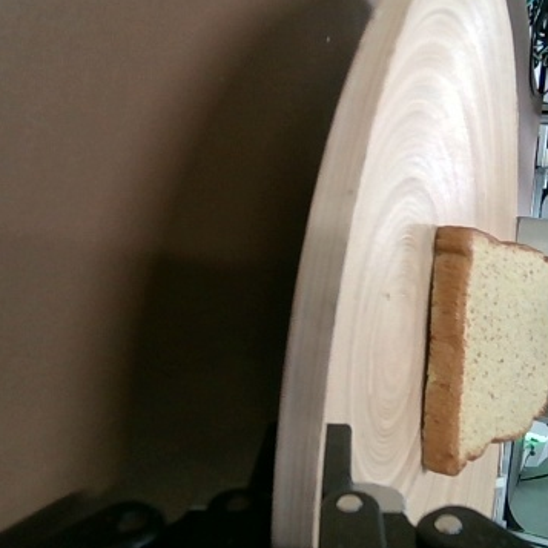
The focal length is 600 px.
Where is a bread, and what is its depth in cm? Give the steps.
Pixel: (491, 292)
Edges: (485, 448), (498, 241)
Apparent size = sqrt((498 - 485)^2 + (448 - 241)^2) = 207 px
Actual size ≈ 10.1 cm
Depth = focal length * actual size / apparent size = 600 * 10.1 / 207 = 29.3 cm
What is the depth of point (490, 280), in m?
0.287
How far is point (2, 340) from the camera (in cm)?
10.6
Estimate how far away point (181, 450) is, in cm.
15.6
